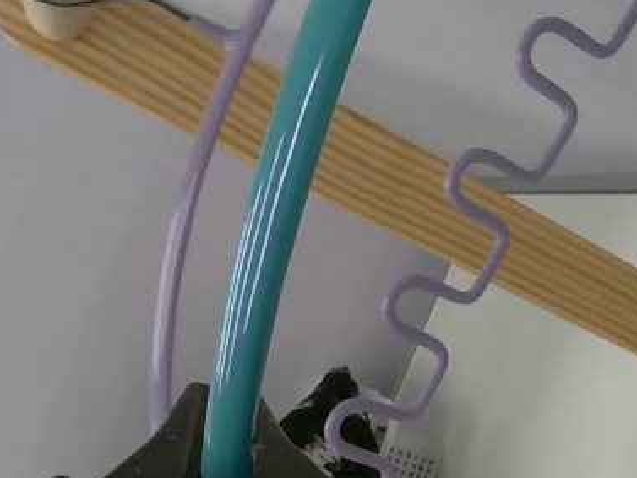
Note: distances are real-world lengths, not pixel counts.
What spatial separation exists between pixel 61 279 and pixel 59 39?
62.8 cm

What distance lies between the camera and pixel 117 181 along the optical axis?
88.0cm

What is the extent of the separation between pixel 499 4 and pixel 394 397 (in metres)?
0.597

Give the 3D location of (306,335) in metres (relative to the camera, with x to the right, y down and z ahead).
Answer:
(-0.019, 0.146, 1.001)

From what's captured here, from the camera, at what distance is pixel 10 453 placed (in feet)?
2.799

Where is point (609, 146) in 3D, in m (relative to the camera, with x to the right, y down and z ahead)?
(0.290, -0.092, 0.713)

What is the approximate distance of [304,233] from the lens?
3.238ft

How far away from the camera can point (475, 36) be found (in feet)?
1.980

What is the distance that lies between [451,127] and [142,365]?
0.520m

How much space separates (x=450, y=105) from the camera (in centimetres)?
78.0

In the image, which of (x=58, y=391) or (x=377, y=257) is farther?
(x=377, y=257)

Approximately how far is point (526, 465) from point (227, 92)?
2.015ft

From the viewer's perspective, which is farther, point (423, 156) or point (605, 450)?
point (605, 450)

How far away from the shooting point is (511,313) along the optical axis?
2.679ft

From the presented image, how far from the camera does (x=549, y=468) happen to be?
664 millimetres

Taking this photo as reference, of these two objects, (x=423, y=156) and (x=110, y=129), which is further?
(x=110, y=129)

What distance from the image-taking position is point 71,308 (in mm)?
870
